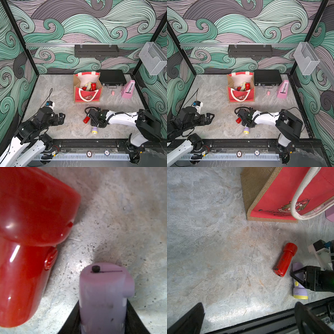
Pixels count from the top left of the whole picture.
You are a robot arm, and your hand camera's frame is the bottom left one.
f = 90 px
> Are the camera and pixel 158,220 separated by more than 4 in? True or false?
false
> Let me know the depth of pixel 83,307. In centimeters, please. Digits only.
6.8
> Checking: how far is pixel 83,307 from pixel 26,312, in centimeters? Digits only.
5.2
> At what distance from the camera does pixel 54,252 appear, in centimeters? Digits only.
7.7
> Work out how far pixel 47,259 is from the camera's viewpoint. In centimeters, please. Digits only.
7.5
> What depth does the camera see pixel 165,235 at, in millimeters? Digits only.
63
